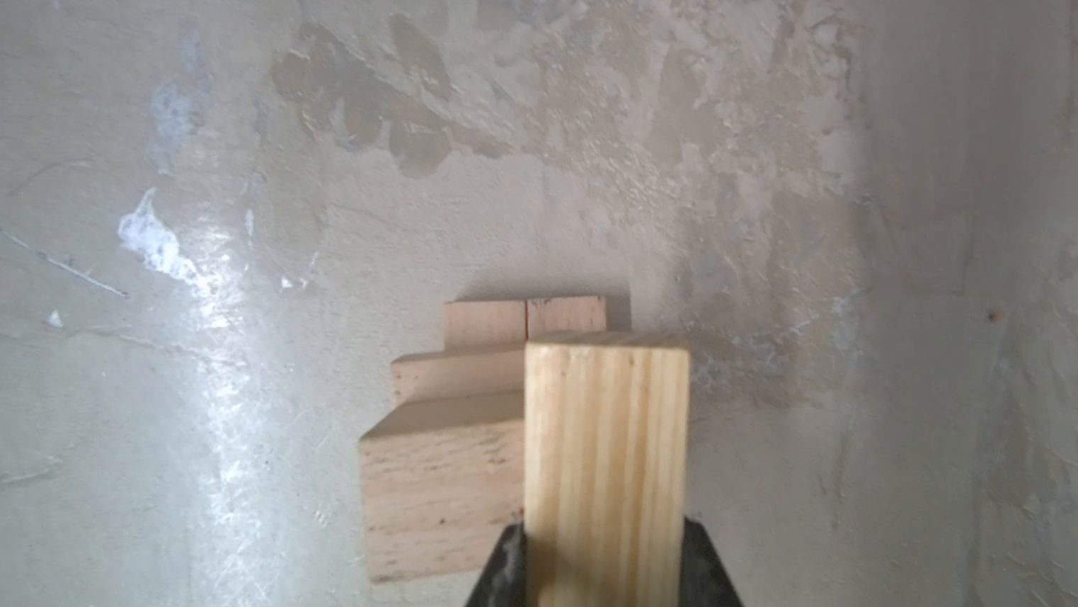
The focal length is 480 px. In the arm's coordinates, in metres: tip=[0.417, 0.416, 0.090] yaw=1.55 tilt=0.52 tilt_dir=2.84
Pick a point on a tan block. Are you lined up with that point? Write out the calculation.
Tan block: pixel (604, 458)
Spot straight below the gripper: (593, 561)
Error right in the image ~ 0.001 m
Error up in the image ~ 0.021 m
Image right, in the arm's axes = (cos(yaw), sin(yaw)) = (cos(1.55), sin(1.55)) = (0.021, 1.000)
Image up, in the arm's axes = (-sin(yaw), cos(yaw)) = (-1.000, 0.021)
Move = error right * image right + error up * image up = 0.001 * (0.021, 1.000) + 0.021 * (-1.000, 0.021) = (-0.021, 0.001) m
Goal = tip + move = (0.417, 0.416) + (-0.021, 0.001) = (0.396, 0.417) m
Distance to move = sqrt((-0.021)**2 + 0.001**2) = 0.021 m
Lined up (within 0.02 m)? 0.021 >= 0.02, so no
